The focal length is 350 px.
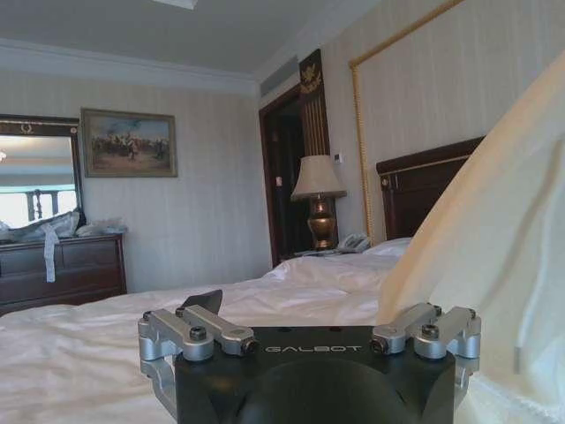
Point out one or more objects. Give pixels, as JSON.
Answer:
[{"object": "cloth", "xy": [494, 221]}]

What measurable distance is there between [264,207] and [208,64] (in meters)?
1.59

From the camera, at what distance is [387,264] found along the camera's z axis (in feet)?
4.43

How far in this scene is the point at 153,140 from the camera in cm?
332.9

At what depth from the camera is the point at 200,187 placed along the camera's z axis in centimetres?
355.4

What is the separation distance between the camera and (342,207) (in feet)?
9.21

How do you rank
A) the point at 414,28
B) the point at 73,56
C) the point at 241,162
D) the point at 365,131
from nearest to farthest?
the point at 414,28 < the point at 365,131 < the point at 73,56 < the point at 241,162

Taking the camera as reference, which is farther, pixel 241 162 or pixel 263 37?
pixel 241 162

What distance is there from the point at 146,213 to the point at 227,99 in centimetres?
149.0

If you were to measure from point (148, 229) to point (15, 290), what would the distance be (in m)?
1.15

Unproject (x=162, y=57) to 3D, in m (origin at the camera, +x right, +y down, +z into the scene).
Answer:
(-1.150, -1.501, 3.284)

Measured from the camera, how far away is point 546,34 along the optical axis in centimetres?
154.2

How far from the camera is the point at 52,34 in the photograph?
8.926 ft

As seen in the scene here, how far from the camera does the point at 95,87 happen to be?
3100 millimetres

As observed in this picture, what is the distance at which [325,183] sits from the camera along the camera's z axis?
2598 millimetres

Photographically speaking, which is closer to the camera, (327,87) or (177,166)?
(327,87)

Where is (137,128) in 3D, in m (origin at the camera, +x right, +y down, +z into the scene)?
(-1.380, -0.822, 3.258)

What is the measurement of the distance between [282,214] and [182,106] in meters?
1.51
